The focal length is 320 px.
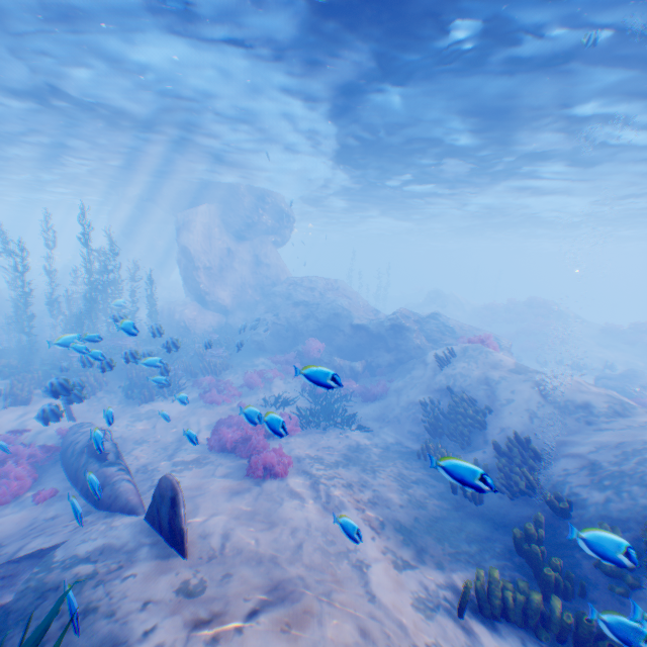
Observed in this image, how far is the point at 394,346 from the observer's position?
18172mm

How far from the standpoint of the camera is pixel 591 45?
844 centimetres

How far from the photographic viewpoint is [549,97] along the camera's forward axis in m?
11.5

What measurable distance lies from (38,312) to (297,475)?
2986cm

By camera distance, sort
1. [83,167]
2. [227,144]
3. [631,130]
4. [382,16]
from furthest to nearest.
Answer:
[83,167] → [227,144] → [631,130] → [382,16]

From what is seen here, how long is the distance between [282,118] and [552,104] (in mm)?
10600

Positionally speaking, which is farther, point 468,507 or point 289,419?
point 289,419

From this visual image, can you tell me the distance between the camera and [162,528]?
17.1ft

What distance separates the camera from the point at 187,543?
5039mm

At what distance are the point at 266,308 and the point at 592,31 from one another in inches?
778

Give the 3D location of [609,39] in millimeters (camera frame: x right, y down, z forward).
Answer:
(7628, -7574, 8641)

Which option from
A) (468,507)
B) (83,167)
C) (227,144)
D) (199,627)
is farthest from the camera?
(83,167)

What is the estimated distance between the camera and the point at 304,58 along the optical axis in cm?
1009

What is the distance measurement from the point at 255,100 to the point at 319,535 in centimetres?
1477

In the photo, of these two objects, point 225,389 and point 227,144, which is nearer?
point 225,389

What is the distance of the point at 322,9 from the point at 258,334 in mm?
16065

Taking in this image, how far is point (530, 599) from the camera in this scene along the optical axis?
486cm

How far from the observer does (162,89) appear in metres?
12.4

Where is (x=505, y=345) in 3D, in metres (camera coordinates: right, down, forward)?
(10.34, 1.23, 18.33)

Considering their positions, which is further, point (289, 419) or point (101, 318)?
point (101, 318)

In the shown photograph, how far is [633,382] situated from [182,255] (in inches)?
1132

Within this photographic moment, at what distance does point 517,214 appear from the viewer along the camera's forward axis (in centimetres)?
3297

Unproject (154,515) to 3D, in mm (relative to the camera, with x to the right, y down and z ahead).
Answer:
(-2895, 3276, 5531)
